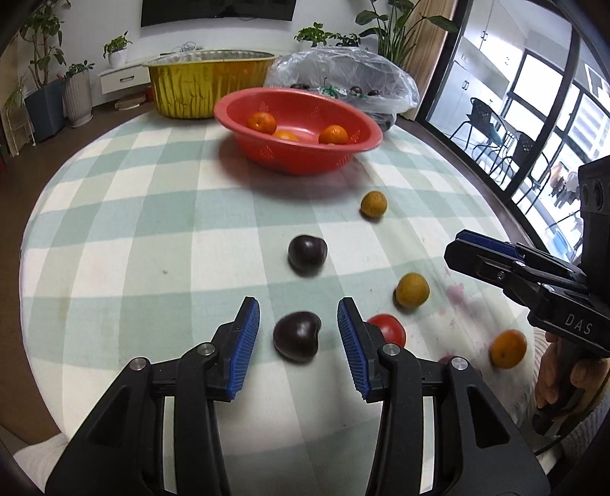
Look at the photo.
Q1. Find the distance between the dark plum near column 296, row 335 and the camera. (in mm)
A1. 121mm

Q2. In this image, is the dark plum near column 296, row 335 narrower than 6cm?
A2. Yes

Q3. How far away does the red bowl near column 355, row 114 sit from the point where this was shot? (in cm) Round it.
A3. 28cm

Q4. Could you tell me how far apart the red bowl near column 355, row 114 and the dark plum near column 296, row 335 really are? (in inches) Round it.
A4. 11in

